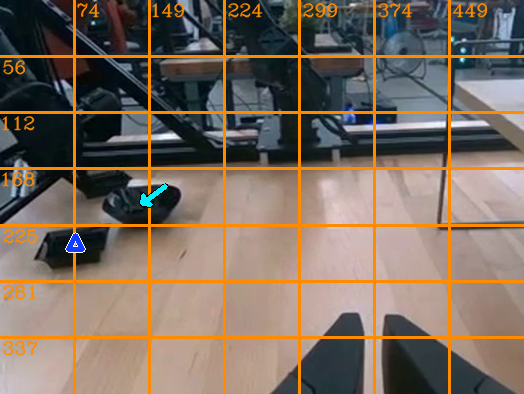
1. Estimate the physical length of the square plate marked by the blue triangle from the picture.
Maybe 6.8 centimetres.
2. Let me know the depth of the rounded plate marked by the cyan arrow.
It's about 56.8 centimetres away.
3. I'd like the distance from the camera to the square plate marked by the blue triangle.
That's 49.4 centimetres.
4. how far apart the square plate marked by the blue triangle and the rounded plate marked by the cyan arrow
Around 9.9 centimetres, point to point.
